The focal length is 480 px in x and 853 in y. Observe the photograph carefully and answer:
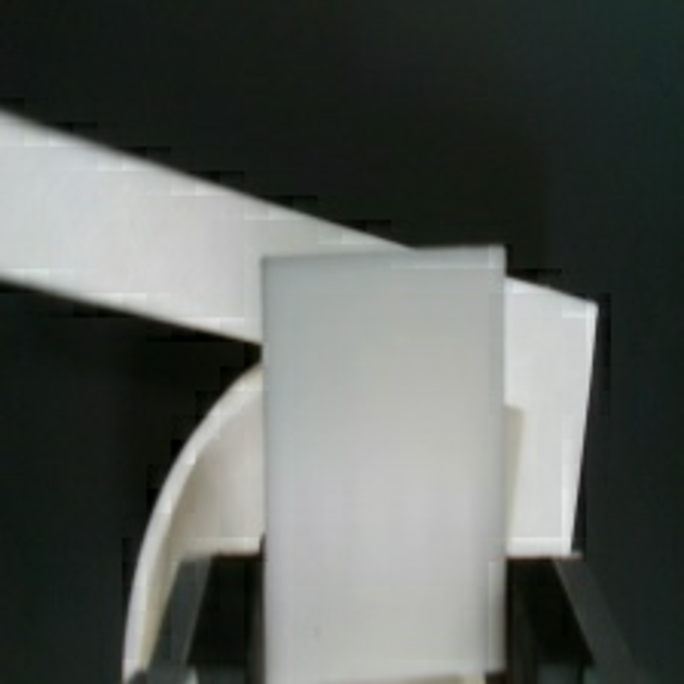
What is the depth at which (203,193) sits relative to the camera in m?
0.122

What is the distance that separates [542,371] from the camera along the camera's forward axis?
140 mm

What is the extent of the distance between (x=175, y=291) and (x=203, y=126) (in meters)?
0.039

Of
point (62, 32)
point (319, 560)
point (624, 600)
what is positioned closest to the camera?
point (319, 560)

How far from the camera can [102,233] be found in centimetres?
12.0

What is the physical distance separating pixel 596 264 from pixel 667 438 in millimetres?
50

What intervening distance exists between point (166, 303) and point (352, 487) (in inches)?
2.19

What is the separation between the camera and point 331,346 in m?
0.105

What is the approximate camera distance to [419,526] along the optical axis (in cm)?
10.6

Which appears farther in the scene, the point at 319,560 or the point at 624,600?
the point at 624,600

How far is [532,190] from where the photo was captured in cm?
16.6

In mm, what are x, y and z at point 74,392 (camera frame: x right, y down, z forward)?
(-84, 10, 149)

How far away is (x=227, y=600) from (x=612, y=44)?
0.522 ft

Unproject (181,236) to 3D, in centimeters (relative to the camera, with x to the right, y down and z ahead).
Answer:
(-4.2, -1.4, 12.2)

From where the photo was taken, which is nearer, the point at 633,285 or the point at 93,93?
the point at 93,93

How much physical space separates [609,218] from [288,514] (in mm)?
133

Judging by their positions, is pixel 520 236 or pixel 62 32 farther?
pixel 520 236

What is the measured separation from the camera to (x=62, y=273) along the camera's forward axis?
11.9 centimetres

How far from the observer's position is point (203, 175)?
0.492 feet

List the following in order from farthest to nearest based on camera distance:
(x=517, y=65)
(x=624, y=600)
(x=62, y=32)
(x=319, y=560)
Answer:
(x=624, y=600)
(x=517, y=65)
(x=62, y=32)
(x=319, y=560)

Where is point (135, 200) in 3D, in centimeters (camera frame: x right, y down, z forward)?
(-5.2, -1.9, 12.0)

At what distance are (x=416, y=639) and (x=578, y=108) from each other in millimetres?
120

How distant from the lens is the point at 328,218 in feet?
0.514
